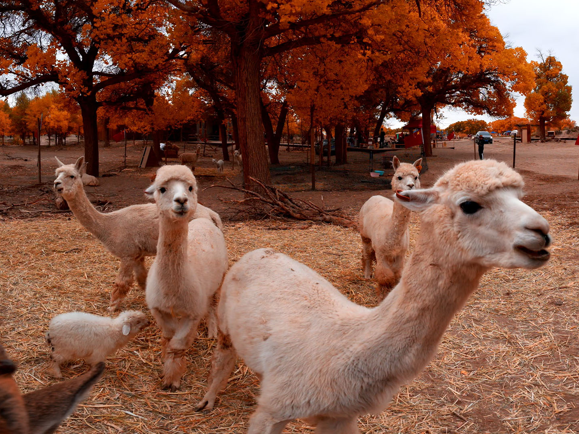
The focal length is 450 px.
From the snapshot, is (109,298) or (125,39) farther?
(125,39)

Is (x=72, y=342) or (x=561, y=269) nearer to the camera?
(x=72, y=342)

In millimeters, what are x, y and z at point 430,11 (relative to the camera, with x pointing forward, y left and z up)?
(13959, -4283, 6247)

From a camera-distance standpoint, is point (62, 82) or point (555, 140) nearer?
point (62, 82)

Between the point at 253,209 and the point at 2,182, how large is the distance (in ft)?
37.2

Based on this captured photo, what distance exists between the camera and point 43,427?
1.28 metres

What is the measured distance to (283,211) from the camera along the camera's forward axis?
1052 centimetres

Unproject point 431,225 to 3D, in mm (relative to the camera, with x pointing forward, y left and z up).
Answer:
(2187, -675, -41)

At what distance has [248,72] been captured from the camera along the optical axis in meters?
12.6

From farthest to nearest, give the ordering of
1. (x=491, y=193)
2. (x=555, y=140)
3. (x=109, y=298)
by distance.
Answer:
(x=555, y=140) > (x=109, y=298) > (x=491, y=193)

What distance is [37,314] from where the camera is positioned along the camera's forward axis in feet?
16.2

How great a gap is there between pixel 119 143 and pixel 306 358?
45599mm

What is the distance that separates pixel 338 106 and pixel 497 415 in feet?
46.4

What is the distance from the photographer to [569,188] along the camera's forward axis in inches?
563

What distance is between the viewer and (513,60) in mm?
19949

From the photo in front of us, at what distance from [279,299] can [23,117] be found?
50094 mm

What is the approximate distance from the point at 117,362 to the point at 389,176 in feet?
50.9

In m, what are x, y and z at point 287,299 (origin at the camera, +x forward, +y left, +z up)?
(2.87, 0.01, -0.52)

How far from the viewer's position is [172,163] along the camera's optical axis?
2849cm

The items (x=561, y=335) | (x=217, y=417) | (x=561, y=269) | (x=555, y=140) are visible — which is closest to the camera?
(x=217, y=417)

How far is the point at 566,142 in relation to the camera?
36.4 meters

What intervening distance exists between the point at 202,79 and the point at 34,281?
20.3 m

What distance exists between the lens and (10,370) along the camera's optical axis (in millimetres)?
1348
